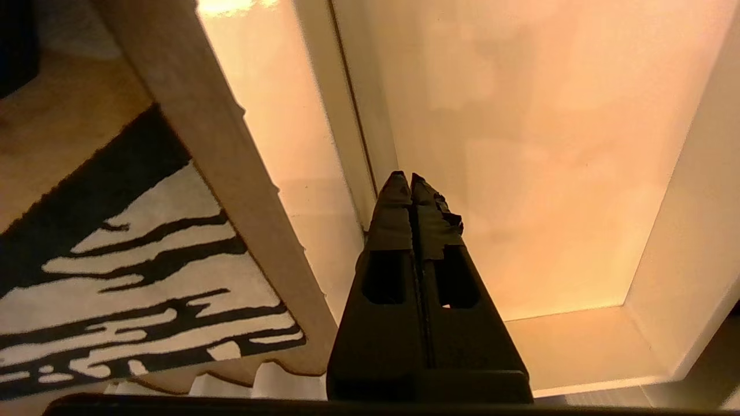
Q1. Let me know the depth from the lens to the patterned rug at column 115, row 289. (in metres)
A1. ~0.622 m

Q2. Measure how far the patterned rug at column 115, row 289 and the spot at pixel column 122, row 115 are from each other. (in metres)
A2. ~0.327 m

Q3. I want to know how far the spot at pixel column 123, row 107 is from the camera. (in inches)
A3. ~17.6 in

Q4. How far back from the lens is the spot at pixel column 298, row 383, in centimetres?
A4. ~87.9 cm

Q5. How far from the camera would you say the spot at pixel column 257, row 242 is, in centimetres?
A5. ~62.4 cm

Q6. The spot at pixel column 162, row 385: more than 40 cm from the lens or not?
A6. yes

